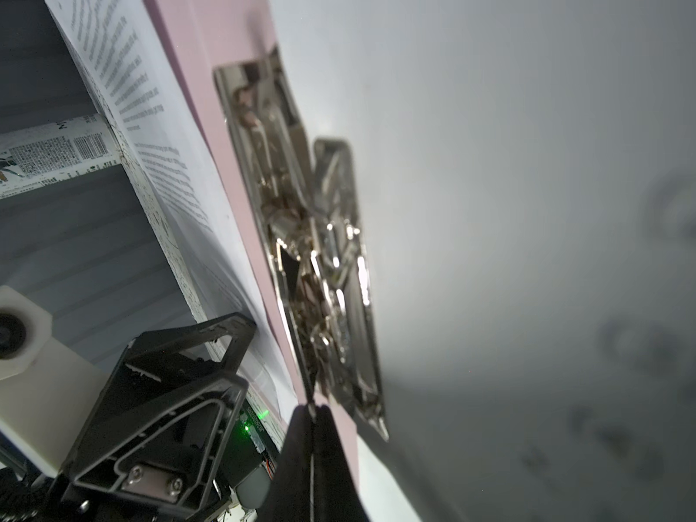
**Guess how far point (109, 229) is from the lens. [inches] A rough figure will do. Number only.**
18

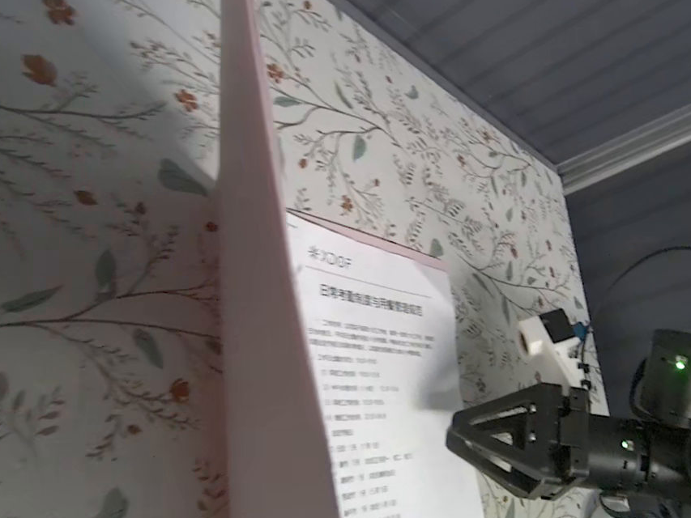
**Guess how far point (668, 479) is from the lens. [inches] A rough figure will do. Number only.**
14

